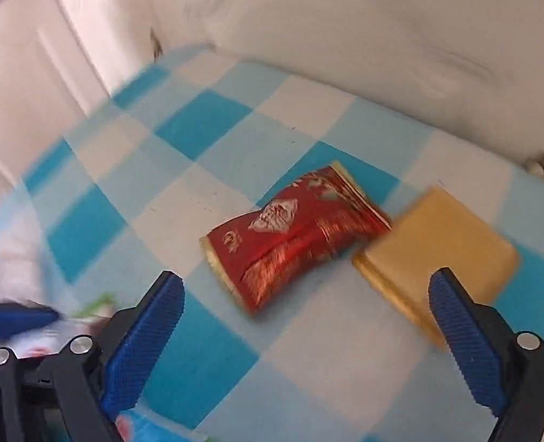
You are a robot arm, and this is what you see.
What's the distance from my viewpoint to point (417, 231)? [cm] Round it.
About 14 cm.
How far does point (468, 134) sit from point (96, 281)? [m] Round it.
About 0.24 m.
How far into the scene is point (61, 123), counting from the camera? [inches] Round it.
About 25 in.
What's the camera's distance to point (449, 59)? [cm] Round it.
About 14 cm.
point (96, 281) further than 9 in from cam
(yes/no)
No.
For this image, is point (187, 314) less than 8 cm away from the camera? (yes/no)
No.
